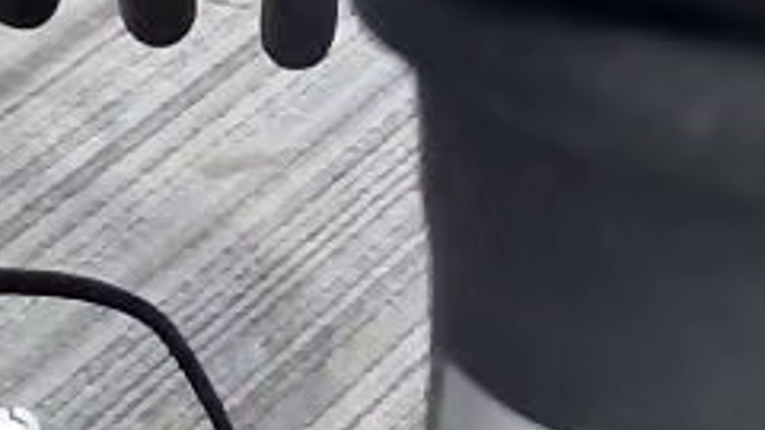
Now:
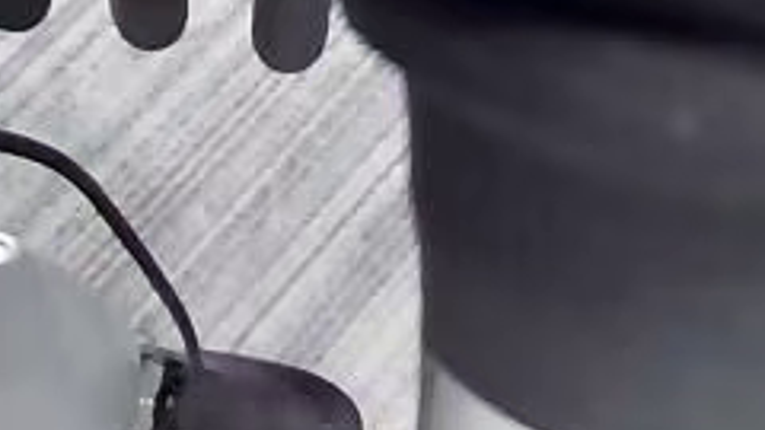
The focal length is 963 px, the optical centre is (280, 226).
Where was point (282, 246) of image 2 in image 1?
[338, 394]
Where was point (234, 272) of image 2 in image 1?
[284, 416]
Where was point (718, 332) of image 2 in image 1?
on the gripper
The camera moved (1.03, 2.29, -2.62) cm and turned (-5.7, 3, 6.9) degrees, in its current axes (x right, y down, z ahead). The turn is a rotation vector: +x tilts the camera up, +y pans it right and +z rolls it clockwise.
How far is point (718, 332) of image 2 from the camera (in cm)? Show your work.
Same point in image 1: it moves with the camera, so can't triangulate
Estimated depth ≈ 6.3 cm
